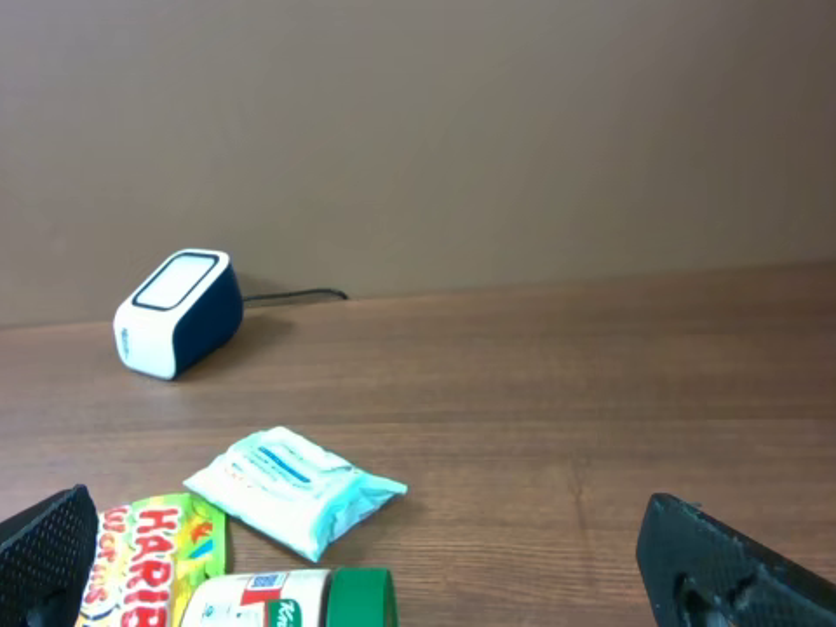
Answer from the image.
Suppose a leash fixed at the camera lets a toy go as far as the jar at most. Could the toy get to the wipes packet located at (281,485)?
no
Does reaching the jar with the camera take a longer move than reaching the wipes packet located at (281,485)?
no
